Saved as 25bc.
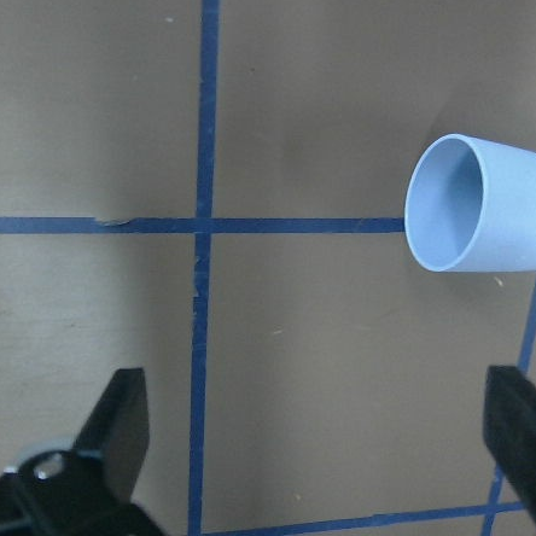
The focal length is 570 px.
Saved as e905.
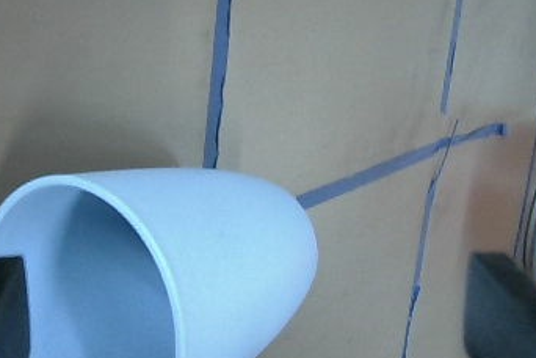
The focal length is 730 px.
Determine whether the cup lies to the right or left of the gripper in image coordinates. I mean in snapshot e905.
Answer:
Left
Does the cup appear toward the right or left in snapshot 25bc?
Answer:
Right
